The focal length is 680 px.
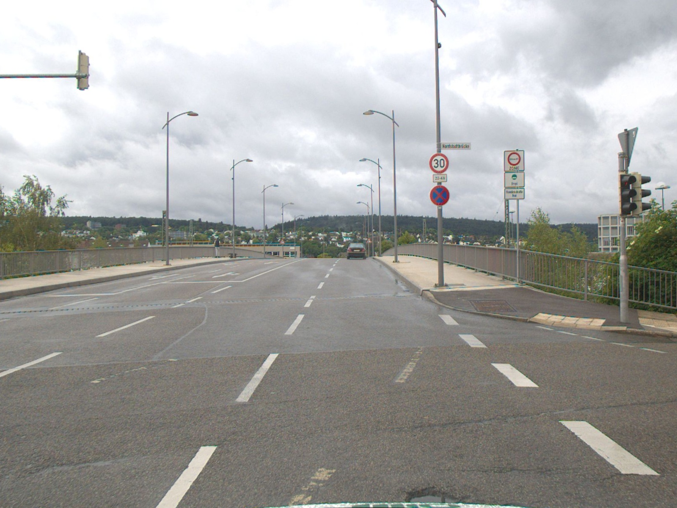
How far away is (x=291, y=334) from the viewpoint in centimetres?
1190

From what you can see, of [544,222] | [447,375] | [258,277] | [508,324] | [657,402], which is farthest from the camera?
[544,222]

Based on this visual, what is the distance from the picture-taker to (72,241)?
1844 inches

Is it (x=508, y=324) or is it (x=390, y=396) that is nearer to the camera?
(x=390, y=396)

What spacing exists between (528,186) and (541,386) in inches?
516

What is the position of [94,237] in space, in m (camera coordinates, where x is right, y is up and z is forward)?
(-21.57, 1.38, 61.56)

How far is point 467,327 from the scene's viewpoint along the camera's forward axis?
521 inches

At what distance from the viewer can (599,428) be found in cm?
582

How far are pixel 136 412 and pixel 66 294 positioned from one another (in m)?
17.7

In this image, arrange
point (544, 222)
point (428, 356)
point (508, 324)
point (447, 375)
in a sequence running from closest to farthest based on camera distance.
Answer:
point (447, 375)
point (428, 356)
point (508, 324)
point (544, 222)

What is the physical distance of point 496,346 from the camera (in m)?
10.8

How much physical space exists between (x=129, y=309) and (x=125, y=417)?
35.2ft

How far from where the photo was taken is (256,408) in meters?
6.68

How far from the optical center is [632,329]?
13470 millimetres

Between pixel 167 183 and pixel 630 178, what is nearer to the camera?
pixel 630 178

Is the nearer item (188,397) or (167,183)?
(188,397)

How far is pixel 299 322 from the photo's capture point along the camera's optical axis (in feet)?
44.4

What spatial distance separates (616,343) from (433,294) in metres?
6.87

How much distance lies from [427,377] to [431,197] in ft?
40.5

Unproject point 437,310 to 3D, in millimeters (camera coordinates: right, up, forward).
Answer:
(2338, -1257, 15993)

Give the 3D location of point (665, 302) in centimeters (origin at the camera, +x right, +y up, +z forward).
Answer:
(845, -119, 1729)

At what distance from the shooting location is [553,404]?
22.4ft

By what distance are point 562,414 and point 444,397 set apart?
1.27 metres
